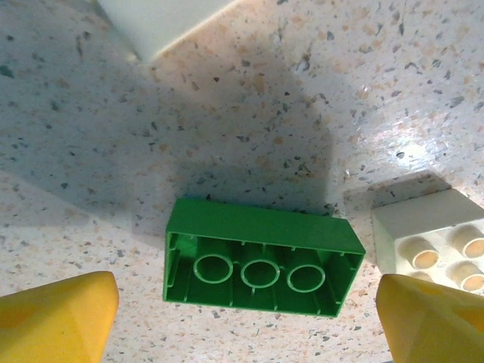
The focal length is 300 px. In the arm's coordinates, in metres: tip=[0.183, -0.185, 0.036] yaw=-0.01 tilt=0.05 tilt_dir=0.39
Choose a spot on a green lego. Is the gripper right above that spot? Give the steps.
Green lego: at (262, 261)
Where the gripper would land: (245, 276)
Error right in the image ≈ 0.006 m
Error up in the image ≈ 0.007 m
Image right, in the arm's axes = (cos(yaw), sin(yaw)) = (cos(-0.01), sin(-0.01)) = (1.000, -0.010)
Image up, in the arm's axes = (-sin(yaw), cos(yaw)) = (0.010, 1.000)
Move = error right × image right + error up × image up = 0.006 × (1.000, -0.010) + 0.007 × (0.010, 1.000) = (0.006, 0.007) m
Target = tip + move = (0.183, -0.185) + (0.006, 0.007) = (0.189, -0.178) m
Length of the move = √(0.006² + 0.007²) = 0.009 m
Lined up (within 0.02 m)? 0.009 < 0.02, so yes
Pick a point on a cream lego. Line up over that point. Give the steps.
Cream lego: at (432, 242)
Where the gripper would land: (245, 276)
Error right in the image ≈ 0.063 m
Error up in the image ≈ 0.010 m
Image right, in the arm's axes = (cos(yaw), sin(yaw)) = (cos(-0.01), sin(-0.01)) = (1.000, -0.010)
Image up, in the arm's axes = (-sin(yaw), cos(yaw)) = (0.010, 1.000)
Move = error right × image right + error up × image up = 0.063 × (1.000, -0.010) + 0.010 × (0.010, 1.000) = (0.063, 0.009) m
Target = tip + move = (0.183, -0.185) + (0.063, 0.009) = (0.246, -0.176) m
Length of the move = √(0.063² + 0.009²) = 0.064 m
Lined up already (within 0.02 m)? 0.064 ≥ 0.02, so no
